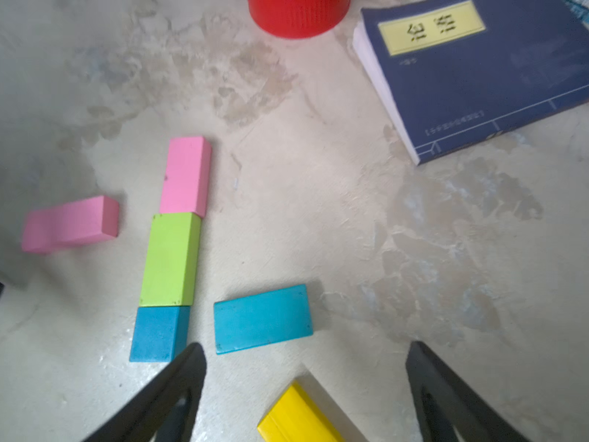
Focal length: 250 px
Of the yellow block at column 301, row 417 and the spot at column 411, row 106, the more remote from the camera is the spot at column 411, row 106.
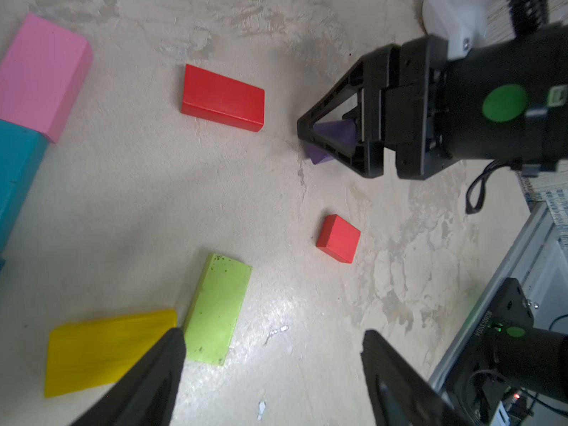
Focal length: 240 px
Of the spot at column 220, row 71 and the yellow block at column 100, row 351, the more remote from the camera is the spot at column 220, row 71.
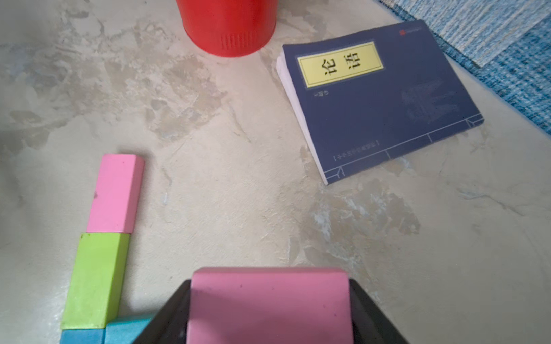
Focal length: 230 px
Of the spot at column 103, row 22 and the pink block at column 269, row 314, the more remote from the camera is the spot at column 103, row 22.
